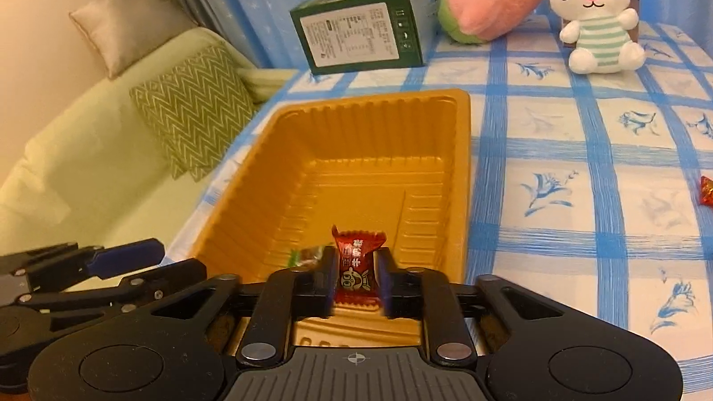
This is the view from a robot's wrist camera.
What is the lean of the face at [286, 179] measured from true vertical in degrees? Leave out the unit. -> 15
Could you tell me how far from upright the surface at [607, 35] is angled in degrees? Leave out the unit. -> 22
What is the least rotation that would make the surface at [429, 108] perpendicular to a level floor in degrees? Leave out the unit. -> 19
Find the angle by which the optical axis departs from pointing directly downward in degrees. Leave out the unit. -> 45
